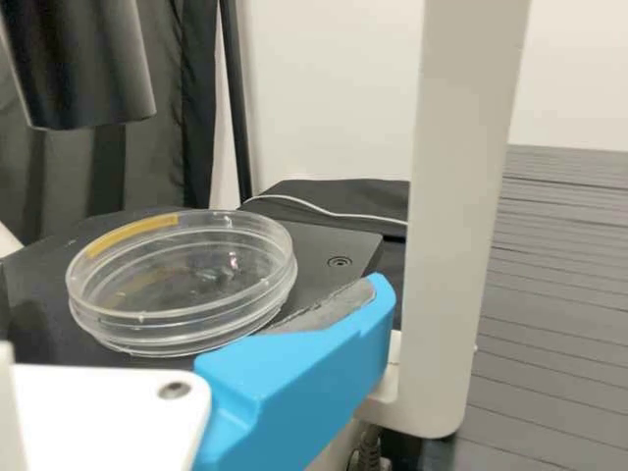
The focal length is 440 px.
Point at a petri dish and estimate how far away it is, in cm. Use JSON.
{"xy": [180, 284], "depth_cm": 19.6}
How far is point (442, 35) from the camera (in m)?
0.10
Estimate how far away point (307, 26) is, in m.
0.78
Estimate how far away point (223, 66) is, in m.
0.88
